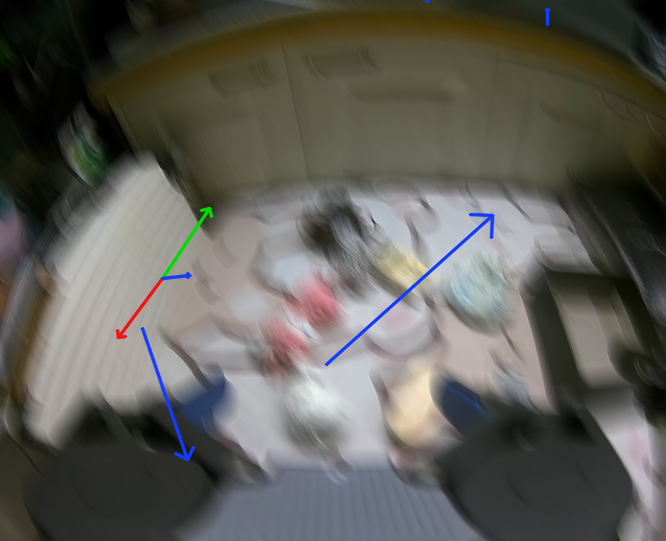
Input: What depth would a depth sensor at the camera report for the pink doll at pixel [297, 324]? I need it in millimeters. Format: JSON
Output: {"estimate_mm": 347}
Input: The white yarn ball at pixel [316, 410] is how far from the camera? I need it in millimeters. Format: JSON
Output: {"estimate_mm": 279}
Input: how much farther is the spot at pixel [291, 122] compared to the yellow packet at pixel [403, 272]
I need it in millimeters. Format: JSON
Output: {"estimate_mm": 84}
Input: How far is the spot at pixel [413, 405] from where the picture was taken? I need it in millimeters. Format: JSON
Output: {"estimate_mm": 289}
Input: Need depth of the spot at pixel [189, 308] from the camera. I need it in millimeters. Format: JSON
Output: {"estimate_mm": 434}
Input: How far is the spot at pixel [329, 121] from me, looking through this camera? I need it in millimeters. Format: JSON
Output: {"estimate_mm": 488}
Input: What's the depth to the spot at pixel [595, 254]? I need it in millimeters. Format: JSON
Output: {"estimate_mm": 405}
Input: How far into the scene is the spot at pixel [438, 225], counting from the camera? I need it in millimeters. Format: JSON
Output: {"estimate_mm": 490}
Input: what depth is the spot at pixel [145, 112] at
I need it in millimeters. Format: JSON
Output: {"estimate_mm": 443}
